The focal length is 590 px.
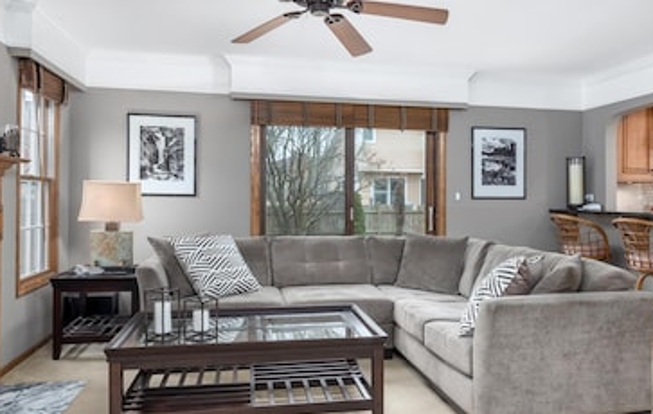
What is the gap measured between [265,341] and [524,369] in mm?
1217

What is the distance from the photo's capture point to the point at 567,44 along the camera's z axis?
4.79 meters

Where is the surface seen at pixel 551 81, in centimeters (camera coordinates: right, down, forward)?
(232, -127, 604)

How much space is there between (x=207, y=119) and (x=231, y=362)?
3229mm

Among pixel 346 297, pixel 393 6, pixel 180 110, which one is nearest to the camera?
pixel 393 6

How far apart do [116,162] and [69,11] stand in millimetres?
1442

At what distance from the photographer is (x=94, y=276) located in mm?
4238

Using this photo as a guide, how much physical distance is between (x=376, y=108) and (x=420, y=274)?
5.92ft

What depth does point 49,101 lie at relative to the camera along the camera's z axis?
4869 mm

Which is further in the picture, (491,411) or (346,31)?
(346,31)

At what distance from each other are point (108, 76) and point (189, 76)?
0.69 metres

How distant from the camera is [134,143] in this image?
5.36 m

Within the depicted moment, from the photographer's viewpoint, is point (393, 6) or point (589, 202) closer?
point (393, 6)

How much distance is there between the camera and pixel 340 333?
2.92 m

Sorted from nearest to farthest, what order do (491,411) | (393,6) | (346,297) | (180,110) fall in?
1. (491,411)
2. (393,6)
3. (346,297)
4. (180,110)

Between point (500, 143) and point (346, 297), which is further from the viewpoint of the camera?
point (500, 143)

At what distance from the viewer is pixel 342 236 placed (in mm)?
5180

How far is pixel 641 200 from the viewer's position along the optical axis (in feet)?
20.1

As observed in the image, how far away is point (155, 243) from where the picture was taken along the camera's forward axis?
4.33 meters

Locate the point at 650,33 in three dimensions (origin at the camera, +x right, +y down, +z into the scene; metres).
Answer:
(2.47, -1.31, 4.47)

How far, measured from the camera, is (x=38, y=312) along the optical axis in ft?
14.6

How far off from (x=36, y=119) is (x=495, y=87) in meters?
4.19

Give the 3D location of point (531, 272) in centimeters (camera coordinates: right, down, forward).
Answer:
(107, 34, 298)
